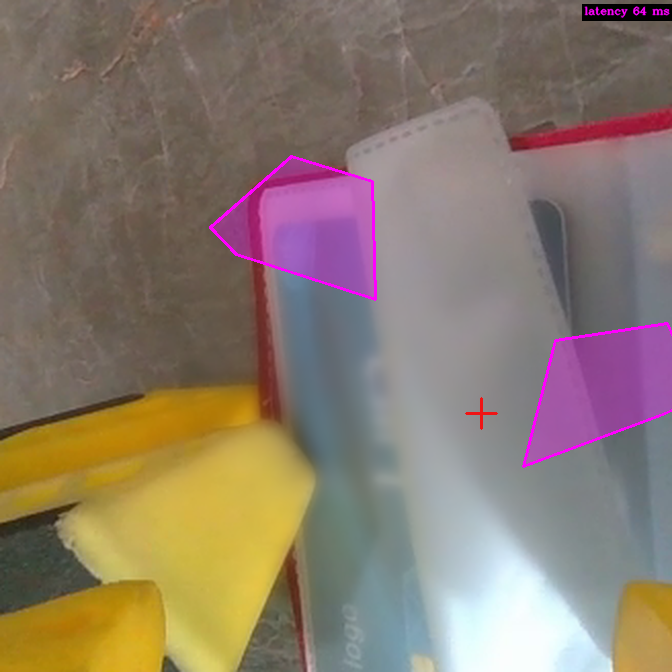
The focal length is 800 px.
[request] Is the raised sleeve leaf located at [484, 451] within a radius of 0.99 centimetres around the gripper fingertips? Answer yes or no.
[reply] No
